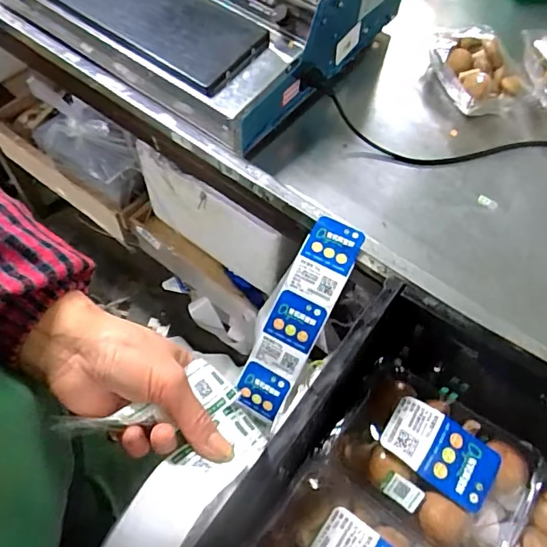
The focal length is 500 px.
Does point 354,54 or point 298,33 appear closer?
point 298,33

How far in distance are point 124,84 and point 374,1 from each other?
378 millimetres

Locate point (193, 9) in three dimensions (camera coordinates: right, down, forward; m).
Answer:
(-0.107, -0.354, 0.666)

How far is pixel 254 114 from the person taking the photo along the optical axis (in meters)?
0.622

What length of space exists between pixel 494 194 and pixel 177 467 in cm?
57.0

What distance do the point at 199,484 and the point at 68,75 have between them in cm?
60.8

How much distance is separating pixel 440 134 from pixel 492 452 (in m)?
0.459

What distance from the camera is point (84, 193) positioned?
963mm

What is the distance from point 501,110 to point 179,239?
0.595 metres

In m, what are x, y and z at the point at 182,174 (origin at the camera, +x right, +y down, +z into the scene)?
(-0.147, -0.161, 0.806)

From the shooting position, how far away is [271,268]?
0.843 meters

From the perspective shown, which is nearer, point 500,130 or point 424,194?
point 424,194

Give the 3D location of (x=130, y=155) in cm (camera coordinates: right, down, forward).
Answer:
(-26.3, -21.7, 91.4)

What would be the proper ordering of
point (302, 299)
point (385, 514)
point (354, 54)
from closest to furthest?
point (385, 514)
point (302, 299)
point (354, 54)

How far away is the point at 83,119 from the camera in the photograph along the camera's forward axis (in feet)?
2.840

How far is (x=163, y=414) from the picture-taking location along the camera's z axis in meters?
0.315

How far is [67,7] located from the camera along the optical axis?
0.655m

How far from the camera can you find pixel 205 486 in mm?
312

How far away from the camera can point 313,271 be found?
57.4cm

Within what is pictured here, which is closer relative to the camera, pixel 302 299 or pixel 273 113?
pixel 302 299

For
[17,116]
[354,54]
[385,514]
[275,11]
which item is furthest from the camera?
[17,116]

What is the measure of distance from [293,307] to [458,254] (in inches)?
8.86

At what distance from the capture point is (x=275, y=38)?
647 mm
